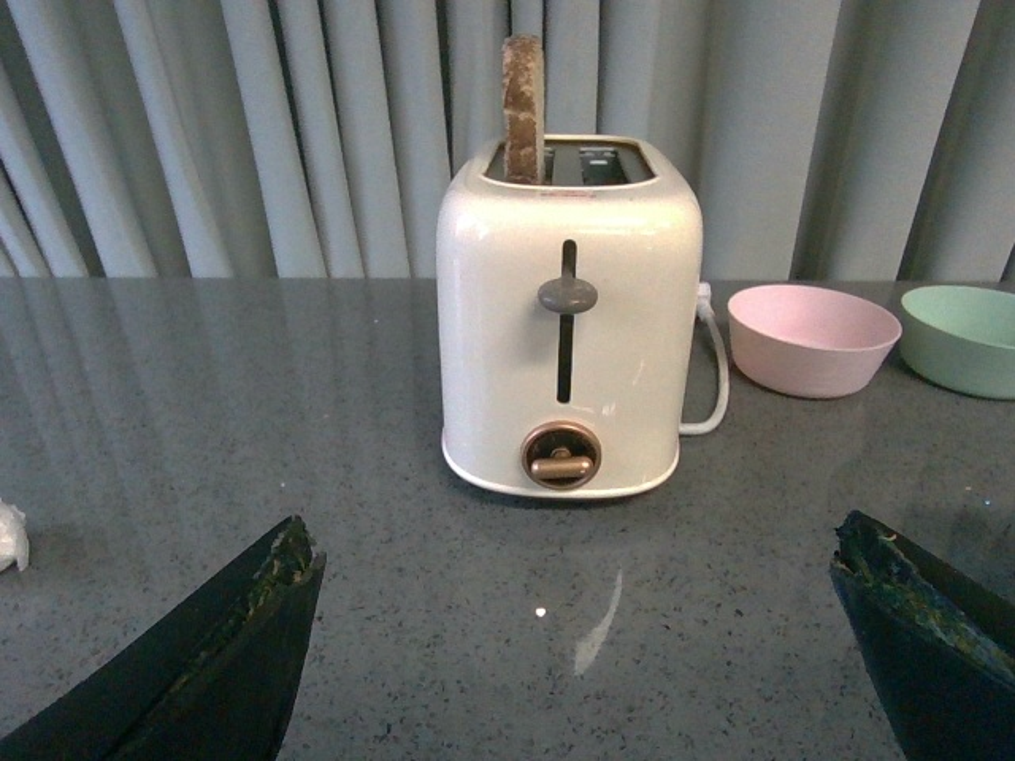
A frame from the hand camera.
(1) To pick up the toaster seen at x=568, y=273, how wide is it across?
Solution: 12.0 centimetres.
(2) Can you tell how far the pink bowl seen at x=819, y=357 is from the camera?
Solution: 41.3 centimetres.
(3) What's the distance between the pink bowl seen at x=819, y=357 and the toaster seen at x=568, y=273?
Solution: 23.2 centimetres.
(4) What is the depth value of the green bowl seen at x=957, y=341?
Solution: 42.7 centimetres.
